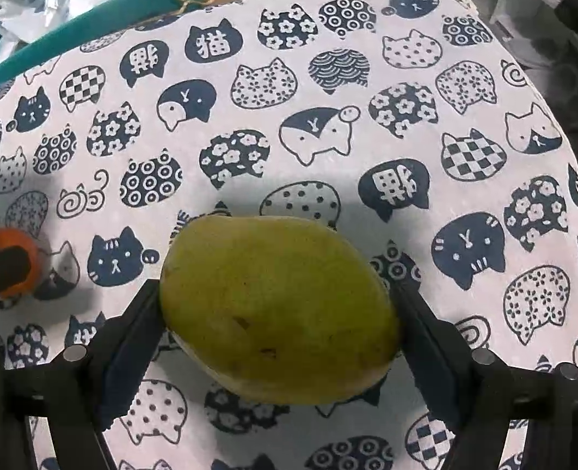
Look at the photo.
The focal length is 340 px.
1. Of the two, the green mango at pixel (x=280, y=310) and the surface at (x=47, y=56), which is closest to the camera?
The green mango at pixel (x=280, y=310)
2. Which object, the surface at (x=496, y=244) or the surface at (x=233, y=334), has more distance to the camera?
The surface at (x=496, y=244)
3. Depth ordering question: the surface at (x=279, y=73) in front of the surface at (x=251, y=269) relative to the camera? Yes or no?
No
4. Find the real distance, not the image one, between the surface at (x=47, y=56) and the green mango at pixel (x=280, y=310). Measure in cm.
40.8 centimeters
5. Find the depth of the surface at (x=273, y=231). Measure in cm.
9.6 centimeters
